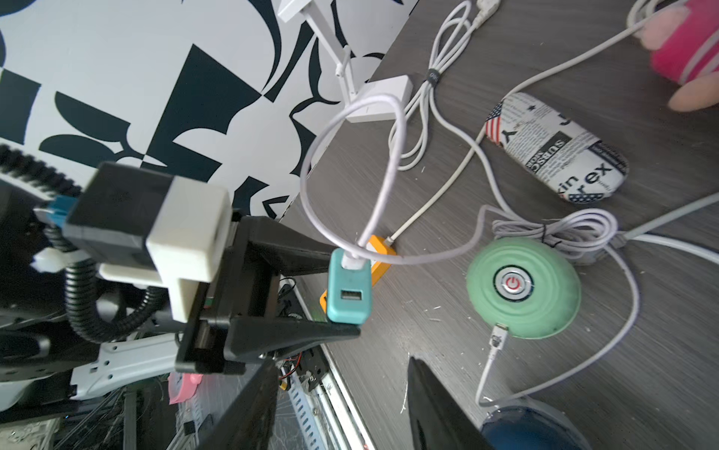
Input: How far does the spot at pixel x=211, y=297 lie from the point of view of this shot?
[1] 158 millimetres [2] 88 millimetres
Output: 1
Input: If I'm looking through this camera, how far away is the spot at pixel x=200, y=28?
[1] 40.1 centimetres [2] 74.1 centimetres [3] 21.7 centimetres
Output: 1
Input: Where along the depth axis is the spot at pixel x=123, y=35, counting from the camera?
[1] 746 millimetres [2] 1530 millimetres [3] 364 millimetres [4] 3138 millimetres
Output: 3
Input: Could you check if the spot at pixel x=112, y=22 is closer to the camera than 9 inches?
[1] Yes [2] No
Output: 2
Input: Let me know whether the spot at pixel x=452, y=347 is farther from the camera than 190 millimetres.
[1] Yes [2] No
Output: 1
